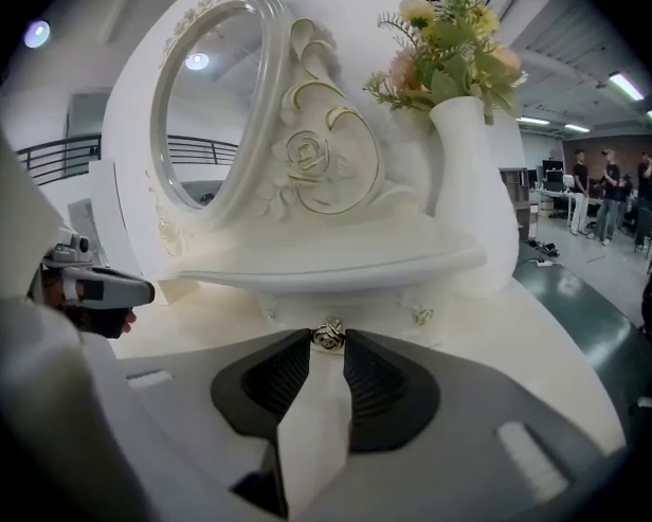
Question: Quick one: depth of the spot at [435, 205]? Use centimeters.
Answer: 16.3 cm

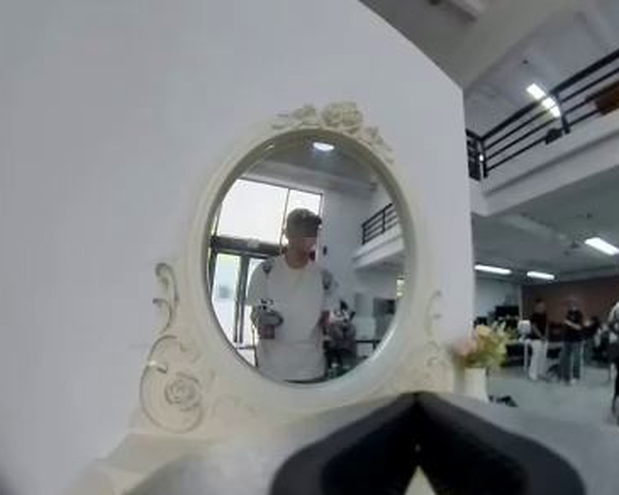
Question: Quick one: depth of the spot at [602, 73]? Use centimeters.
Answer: 118.8 cm

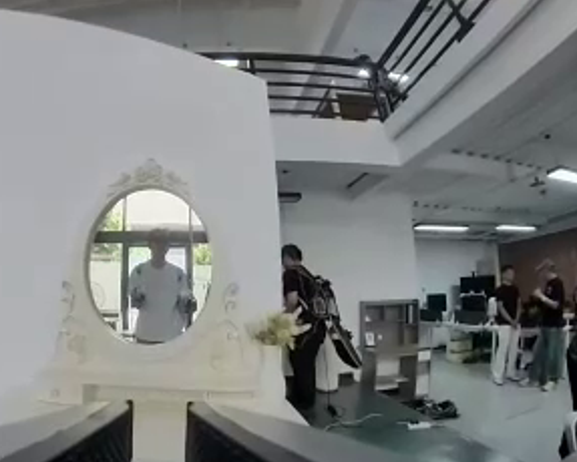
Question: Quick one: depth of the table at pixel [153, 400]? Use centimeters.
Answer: 74.4 cm

